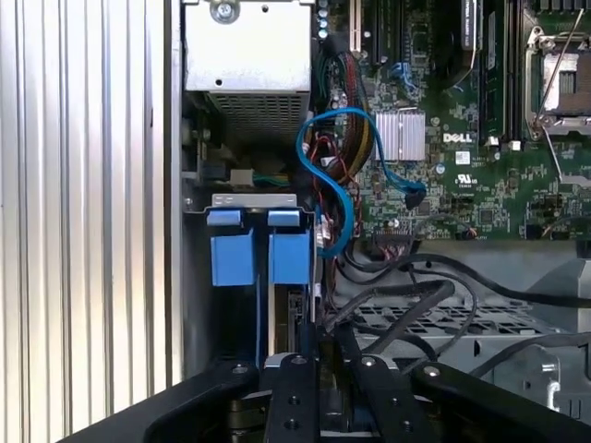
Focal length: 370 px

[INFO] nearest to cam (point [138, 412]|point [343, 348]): point [138, 412]
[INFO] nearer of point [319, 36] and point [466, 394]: point [466, 394]
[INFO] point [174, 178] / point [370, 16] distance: 24.4 cm
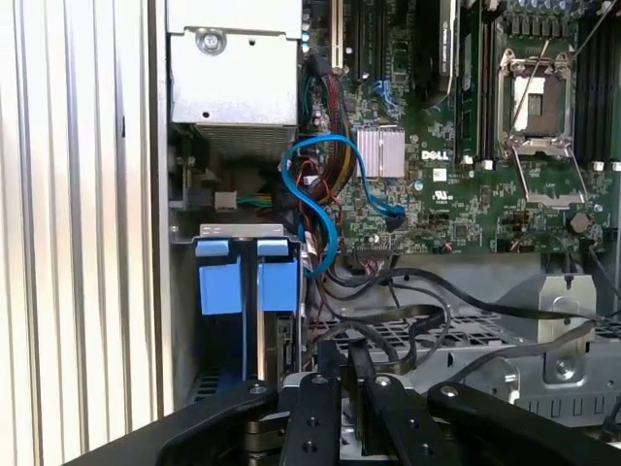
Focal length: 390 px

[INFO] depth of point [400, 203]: 34.8 cm
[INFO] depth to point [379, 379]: 11.2 cm
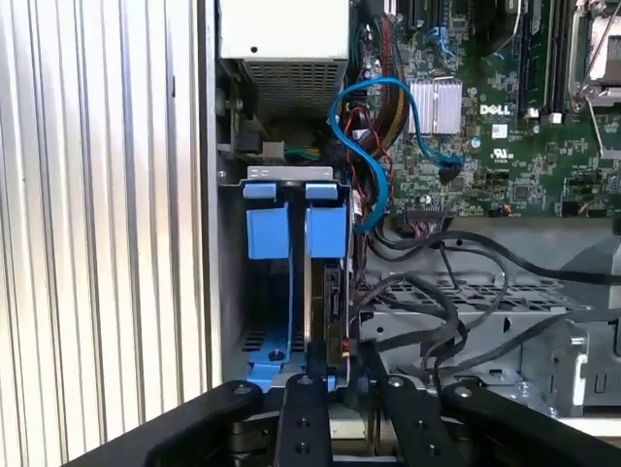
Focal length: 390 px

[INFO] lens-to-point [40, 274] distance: 34.5 cm
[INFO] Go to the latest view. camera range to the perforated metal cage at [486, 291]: 31.7 cm
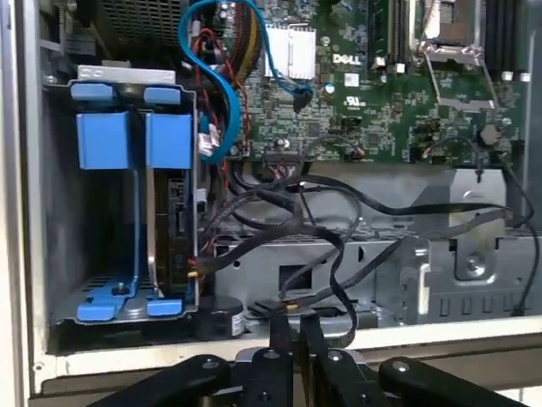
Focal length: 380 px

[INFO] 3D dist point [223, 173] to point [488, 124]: 25.3 cm
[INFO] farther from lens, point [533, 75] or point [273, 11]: point [533, 75]
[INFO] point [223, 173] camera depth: 30.9 cm
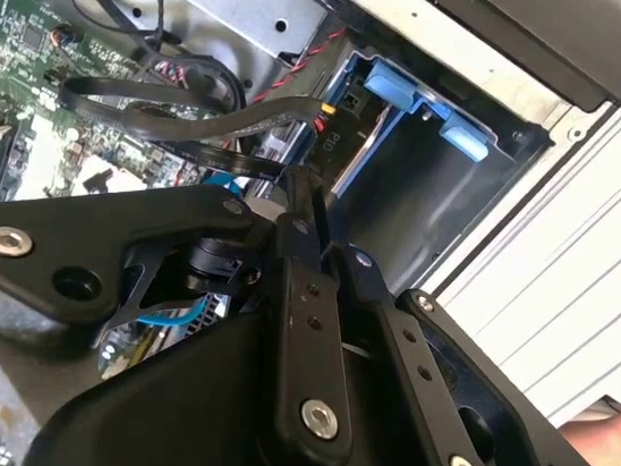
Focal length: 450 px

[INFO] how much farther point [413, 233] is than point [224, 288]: 8.8 cm
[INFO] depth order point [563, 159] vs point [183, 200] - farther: point [563, 159]
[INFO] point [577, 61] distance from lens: 12.3 cm
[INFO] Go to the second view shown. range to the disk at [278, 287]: 20.4 cm
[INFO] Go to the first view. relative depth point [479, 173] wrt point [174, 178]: 14.9 cm
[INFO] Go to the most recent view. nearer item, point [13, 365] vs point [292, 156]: point [13, 365]
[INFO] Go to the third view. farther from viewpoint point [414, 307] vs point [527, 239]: point [527, 239]
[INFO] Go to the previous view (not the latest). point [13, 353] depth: 15.2 cm
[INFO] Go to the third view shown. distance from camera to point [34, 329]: 34.9 cm
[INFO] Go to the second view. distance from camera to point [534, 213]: 36.7 cm
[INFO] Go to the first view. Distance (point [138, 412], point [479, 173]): 32.5 cm
